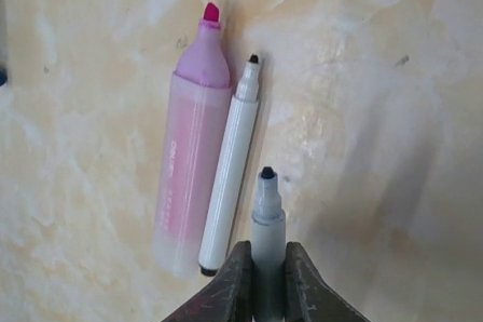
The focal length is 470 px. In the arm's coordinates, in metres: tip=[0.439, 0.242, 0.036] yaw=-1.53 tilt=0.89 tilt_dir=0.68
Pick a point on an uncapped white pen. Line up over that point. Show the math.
Uncapped white pen: at (266, 215)
Spot straight below the gripper: (298, 237)
Error right in the picture ≈ 0.014 m (as if seen from straight overhead; perspective puts the point's pixel left of the landing spot)
Error up in the picture ≈ 0.017 m
Picture right, in the arm's axes = (cos(yaw), sin(yaw)) = (cos(-1.53), sin(-1.53)) = (0.041, -0.999)
Picture up, in the arm's axes = (-sin(yaw), cos(yaw)) = (0.999, 0.041)
Move = error right × picture right + error up × picture up = 0.014 × (0.041, -0.999) + 0.017 × (0.999, 0.041) = (0.018, -0.013) m
Target = tip + move = (0.439, 0.242) + (0.018, -0.013) = (0.457, 0.229) m
Length of the move = √(0.018² + (-0.013)²) = 0.022 m
Lined up before the move (within 0.02 m)? 0.022 ≥ 0.02, so no
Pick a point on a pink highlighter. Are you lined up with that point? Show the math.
Pink highlighter: at (188, 161)
Spot straight below the gripper: (298, 237)
Error right in the picture ≈ -0.038 m
Error up in the picture ≈ 0.025 m
Picture right, in the arm's axes = (cos(yaw), sin(yaw)) = (cos(-1.53), sin(-1.53)) = (0.041, -0.999)
Picture up, in the arm's axes = (-sin(yaw), cos(yaw)) = (0.999, 0.041)
Move = error right × picture right + error up × picture up = -0.038 × (0.041, -0.999) + 0.025 × (0.999, 0.041) = (0.023, 0.039) m
Target = tip + move = (0.439, 0.242) + (0.023, 0.039) = (0.462, 0.281) m
Length of the move = √(0.023² + 0.039²) = 0.045 m
Lined up (within 0.02 m)? 0.045 ≥ 0.02, so no
